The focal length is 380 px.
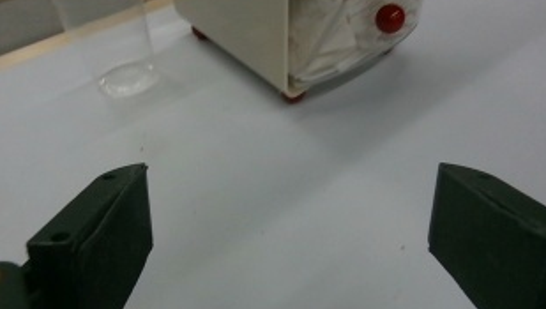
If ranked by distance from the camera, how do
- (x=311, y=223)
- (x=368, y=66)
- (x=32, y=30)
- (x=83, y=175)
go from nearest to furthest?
1. (x=311, y=223)
2. (x=83, y=175)
3. (x=368, y=66)
4. (x=32, y=30)

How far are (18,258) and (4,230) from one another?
0.082 ft

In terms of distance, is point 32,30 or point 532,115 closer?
point 532,115

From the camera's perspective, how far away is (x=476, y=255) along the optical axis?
8.2cm

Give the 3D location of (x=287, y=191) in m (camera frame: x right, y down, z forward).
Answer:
(0.008, 0.021, 0.218)

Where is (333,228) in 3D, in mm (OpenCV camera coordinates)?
(31, 39, 201)

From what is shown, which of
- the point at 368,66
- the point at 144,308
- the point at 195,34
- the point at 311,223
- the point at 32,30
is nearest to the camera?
the point at 144,308

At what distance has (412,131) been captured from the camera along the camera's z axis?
247mm

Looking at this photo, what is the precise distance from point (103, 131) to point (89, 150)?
0.063 feet

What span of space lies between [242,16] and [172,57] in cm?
10.0

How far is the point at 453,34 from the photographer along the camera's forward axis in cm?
32.7

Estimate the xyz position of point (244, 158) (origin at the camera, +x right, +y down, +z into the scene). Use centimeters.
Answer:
(-1.8, 0.2, 23.7)

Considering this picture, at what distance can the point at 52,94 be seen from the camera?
0.29 meters

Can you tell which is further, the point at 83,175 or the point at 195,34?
the point at 195,34

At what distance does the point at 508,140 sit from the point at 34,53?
421mm

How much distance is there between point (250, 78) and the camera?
11.59 inches

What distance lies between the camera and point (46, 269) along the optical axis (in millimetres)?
63

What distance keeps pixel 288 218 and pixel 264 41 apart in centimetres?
10.9

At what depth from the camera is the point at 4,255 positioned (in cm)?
19.5

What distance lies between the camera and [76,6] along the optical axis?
0.748 ft

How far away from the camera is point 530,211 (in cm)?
7.4

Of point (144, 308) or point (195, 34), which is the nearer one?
point (144, 308)

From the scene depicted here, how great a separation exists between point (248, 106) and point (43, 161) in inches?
5.49
